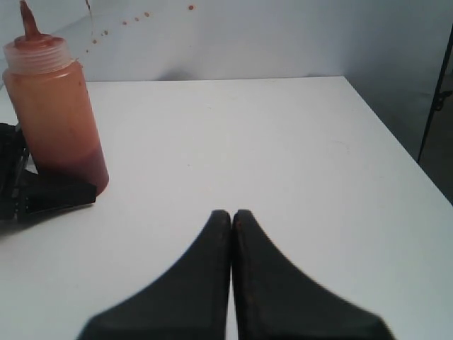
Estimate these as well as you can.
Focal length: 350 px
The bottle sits 29.9 centimeters from the gripper's fingertips.
